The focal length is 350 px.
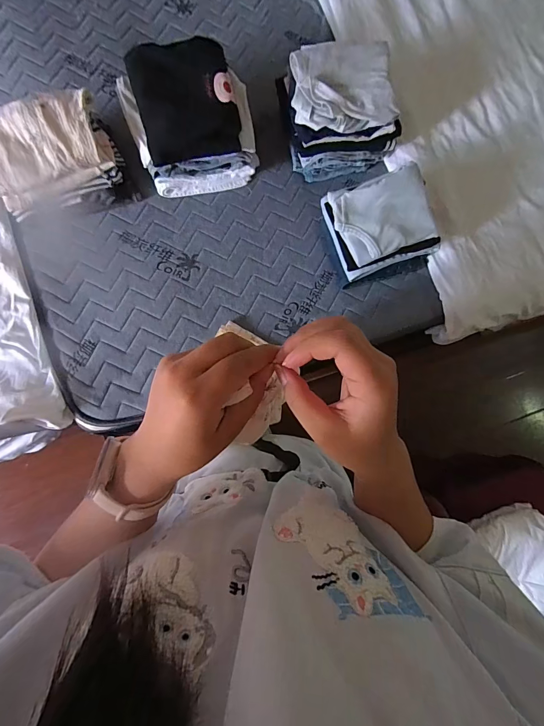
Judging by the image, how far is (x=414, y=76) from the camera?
1005 mm

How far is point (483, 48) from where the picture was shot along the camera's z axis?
3.282 feet

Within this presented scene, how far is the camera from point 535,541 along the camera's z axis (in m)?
0.85

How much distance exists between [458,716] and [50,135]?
38.56 inches

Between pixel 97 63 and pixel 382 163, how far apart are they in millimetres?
814

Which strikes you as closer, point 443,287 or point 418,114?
point 443,287

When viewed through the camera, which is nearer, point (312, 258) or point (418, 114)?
point (312, 258)

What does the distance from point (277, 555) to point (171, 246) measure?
0.81 m

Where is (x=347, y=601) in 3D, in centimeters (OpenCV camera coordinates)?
(4.3, 13.6, 19.6)

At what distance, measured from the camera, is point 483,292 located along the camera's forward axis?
90.1cm

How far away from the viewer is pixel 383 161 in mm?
959

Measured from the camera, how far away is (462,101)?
3.321ft

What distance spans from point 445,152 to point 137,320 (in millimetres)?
949

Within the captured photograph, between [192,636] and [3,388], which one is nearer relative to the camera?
[192,636]

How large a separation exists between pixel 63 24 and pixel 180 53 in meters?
0.54

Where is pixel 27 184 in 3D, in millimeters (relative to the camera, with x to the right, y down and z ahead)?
(-508, -371, 716)

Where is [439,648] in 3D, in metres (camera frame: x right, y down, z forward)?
(0.091, 0.155, 0.188)

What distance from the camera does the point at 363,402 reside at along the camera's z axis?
204 millimetres

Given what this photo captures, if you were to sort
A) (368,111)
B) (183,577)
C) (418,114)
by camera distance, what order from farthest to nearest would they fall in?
(418,114) → (368,111) → (183,577)

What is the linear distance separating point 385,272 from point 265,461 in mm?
646

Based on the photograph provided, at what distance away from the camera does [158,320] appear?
0.82 metres

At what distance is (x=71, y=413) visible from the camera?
2.597 ft

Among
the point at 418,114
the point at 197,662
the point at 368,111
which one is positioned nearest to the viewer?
the point at 197,662
